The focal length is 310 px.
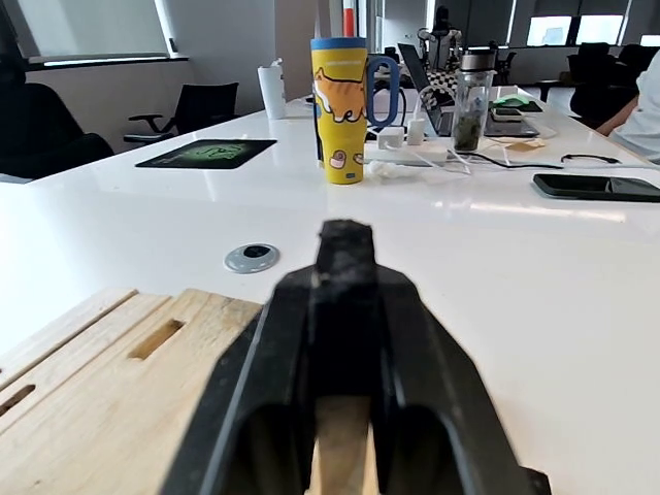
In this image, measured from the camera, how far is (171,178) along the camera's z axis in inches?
20.31

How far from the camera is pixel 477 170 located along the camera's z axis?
482 mm

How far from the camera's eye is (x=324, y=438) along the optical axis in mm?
73

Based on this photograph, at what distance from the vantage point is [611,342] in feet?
0.679

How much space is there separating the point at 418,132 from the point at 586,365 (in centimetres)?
49.1

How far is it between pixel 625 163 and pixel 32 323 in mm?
759

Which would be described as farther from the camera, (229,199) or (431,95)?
(431,95)

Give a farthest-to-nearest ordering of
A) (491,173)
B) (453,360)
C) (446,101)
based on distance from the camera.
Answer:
(446,101) > (491,173) > (453,360)

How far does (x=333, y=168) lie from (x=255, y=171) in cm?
15.1

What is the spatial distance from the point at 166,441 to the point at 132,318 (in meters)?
0.101

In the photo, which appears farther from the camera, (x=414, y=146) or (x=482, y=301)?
(x=414, y=146)

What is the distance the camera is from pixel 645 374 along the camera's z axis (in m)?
0.186

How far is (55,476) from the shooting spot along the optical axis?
0.126 m

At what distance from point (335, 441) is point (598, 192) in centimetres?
46.1

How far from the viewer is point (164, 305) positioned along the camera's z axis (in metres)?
0.215

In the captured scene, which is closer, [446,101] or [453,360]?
[453,360]

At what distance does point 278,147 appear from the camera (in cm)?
66.5

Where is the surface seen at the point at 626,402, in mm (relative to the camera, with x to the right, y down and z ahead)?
(162, 78, 172)

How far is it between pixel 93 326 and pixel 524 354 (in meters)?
0.280

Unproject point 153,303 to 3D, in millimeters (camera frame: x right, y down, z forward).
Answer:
(-127, 29, 218)

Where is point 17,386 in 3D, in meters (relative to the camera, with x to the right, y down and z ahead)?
(-0.168, 0.065, 0.162)

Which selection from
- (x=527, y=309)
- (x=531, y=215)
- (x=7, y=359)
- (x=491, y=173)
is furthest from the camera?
(x=491, y=173)

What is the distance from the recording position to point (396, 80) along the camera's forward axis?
46.2cm
